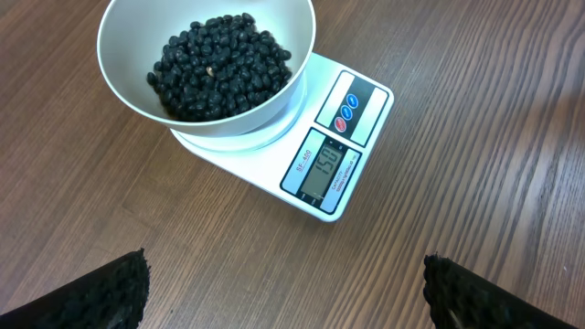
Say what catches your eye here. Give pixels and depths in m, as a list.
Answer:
- bowl (119, 87): 0.220 m
- scale (334, 164): 0.280 m

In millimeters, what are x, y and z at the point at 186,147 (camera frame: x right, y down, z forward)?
(-104, -17, 288)

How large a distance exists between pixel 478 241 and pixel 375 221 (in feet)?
0.322

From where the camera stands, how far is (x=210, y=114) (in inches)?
9.95

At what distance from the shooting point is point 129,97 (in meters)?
0.221

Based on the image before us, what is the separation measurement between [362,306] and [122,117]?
30.8cm

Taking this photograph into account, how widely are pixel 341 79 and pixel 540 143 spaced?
0.218 metres

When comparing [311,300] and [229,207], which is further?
[229,207]

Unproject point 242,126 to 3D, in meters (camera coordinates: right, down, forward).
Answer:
(-0.038, -0.029, 0.224)

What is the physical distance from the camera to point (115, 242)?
0.280 meters

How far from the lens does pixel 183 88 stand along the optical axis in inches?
10.41

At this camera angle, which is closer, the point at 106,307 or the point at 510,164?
the point at 106,307

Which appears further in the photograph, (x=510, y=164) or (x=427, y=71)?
(x=427, y=71)

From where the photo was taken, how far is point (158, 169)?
11.84 inches

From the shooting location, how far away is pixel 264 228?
0.924 ft

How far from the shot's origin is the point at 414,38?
1.131 ft

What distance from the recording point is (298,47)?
265mm

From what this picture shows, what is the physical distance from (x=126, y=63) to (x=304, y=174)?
179 mm
